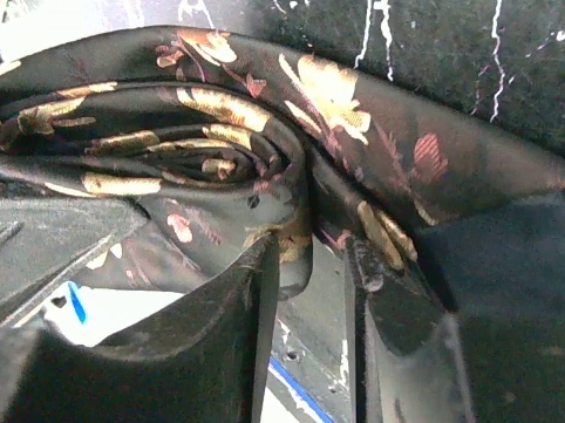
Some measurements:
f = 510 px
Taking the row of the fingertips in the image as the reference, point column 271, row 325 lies below it.
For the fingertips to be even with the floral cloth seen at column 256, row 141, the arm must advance 0.030 m.
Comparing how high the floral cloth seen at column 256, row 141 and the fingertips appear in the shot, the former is higher.
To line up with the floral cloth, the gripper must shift left.
